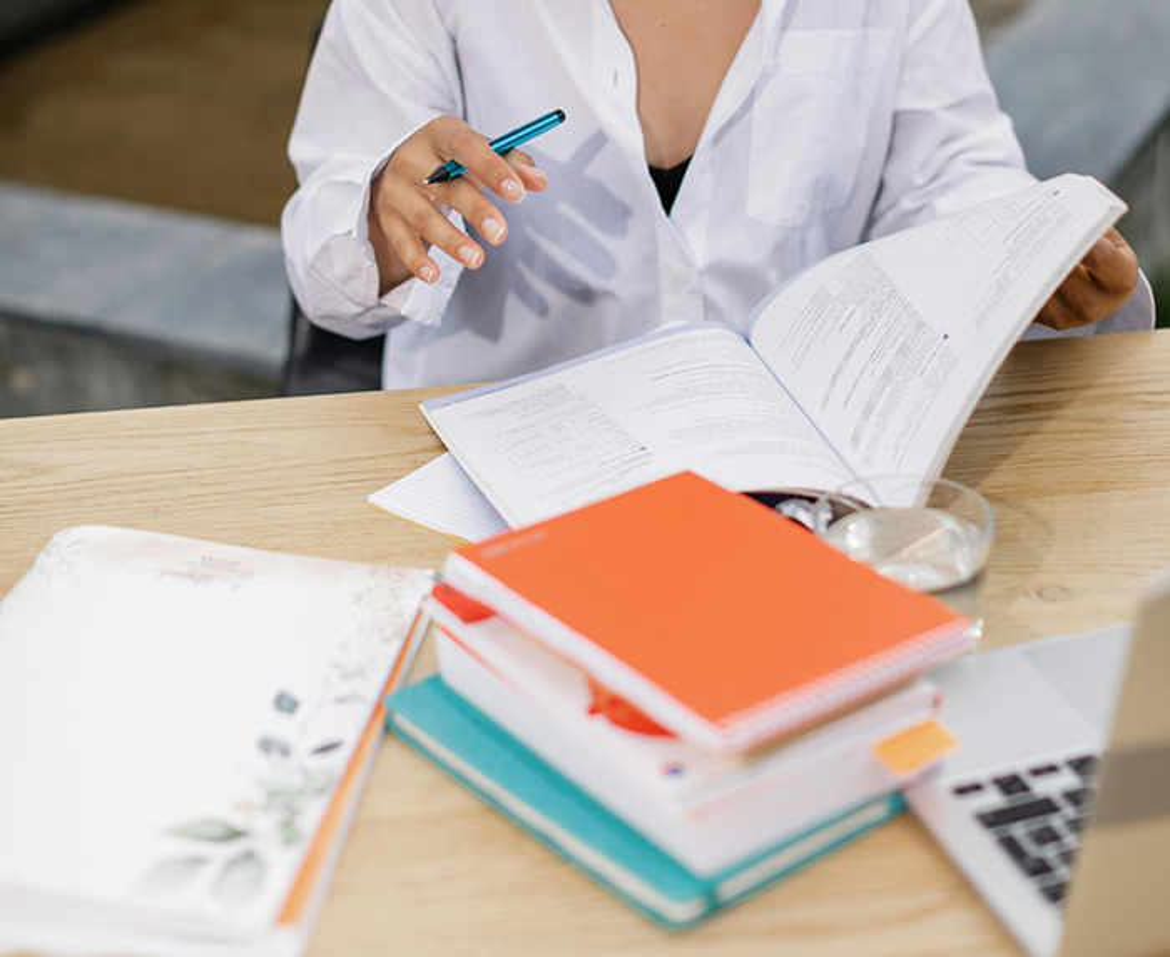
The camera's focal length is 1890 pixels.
Estimate the distance between the camera and the teal notebook at 592,822. Measure in m. Return JSON.

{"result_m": 0.830}

Estimate the distance between the camera and the shirt cuff at 365,278. Measure in m. Return JSON.

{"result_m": 1.315}

Estimate the distance between the camera and the orange spiral notebook at 709,608. Measure in m. Return JSON.

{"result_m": 0.863}

Estimate the distance between the camera and the open book on desk at 793,371. Measure in m. Return JSON.

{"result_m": 1.148}

Estimate the distance between the camera and the laptop keyboard at 1035,817. Measure in m. Return JSON.

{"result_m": 0.828}

Estimate the distance between the camera and the surface at 188,485. Measure in m. Return JSON.

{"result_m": 1.116}

depth of the surface at 659,448
Measure in m. Return JSON.

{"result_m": 1.066}

is the camera less than 0.6 meters away from the surface at 819,152
Return JSON.

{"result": false}

